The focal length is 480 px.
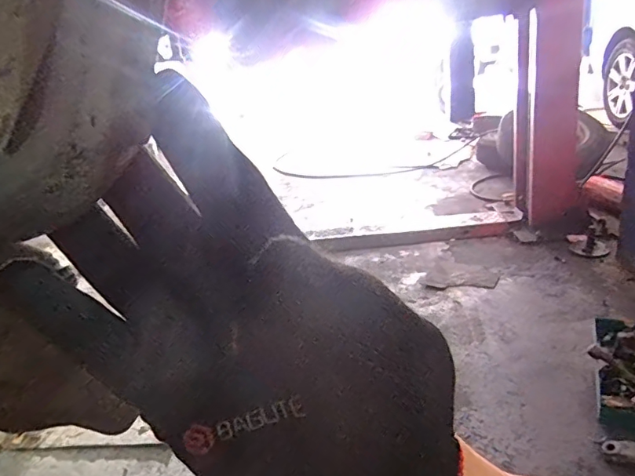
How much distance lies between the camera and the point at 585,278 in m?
1.579

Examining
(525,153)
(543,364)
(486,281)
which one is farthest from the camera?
(525,153)

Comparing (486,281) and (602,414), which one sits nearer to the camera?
(602,414)

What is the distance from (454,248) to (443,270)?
0.641 feet

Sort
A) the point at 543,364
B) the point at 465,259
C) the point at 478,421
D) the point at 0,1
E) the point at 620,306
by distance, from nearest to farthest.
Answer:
the point at 0,1 < the point at 478,421 < the point at 543,364 < the point at 620,306 < the point at 465,259

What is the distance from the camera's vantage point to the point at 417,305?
5.267 ft

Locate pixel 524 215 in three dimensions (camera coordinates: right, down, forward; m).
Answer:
(0.984, -0.107, 2.152)

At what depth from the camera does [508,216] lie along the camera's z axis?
7.322 ft

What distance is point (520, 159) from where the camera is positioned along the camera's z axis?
6.993ft

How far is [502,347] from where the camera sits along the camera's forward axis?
1306 millimetres

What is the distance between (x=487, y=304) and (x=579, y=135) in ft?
5.162

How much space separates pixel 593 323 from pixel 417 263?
752 mm

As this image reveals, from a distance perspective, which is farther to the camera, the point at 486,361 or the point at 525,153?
the point at 525,153

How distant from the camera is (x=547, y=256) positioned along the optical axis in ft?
5.757

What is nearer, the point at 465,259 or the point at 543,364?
the point at 543,364

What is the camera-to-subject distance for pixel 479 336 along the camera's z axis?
4.504ft

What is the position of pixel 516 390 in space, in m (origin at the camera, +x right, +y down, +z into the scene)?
(0.499, 0.381, 1.140)

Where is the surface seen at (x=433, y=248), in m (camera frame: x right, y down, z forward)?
(0.506, 0.048, 2.014)

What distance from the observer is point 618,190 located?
7.089 ft

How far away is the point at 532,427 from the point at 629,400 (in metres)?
0.226

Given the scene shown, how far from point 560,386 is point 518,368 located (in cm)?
12.1

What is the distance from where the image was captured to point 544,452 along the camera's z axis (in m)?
0.957

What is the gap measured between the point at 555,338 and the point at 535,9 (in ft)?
4.218
